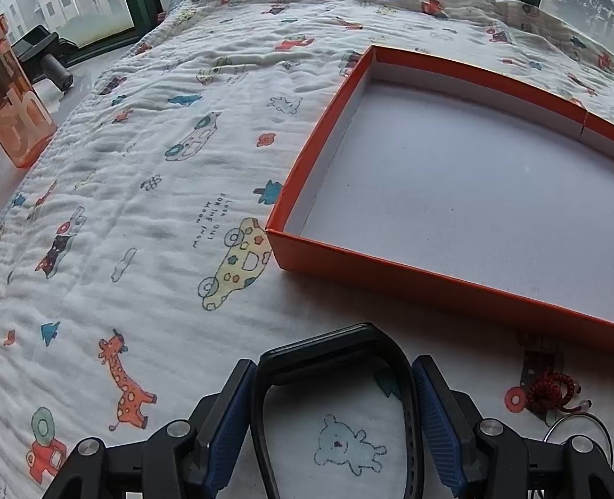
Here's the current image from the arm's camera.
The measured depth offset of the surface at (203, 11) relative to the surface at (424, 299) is 9.4 inches.
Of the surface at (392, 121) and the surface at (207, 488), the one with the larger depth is the surface at (392, 121).
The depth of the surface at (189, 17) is 14.0 inches.
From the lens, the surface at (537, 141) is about 7.4 inches away.
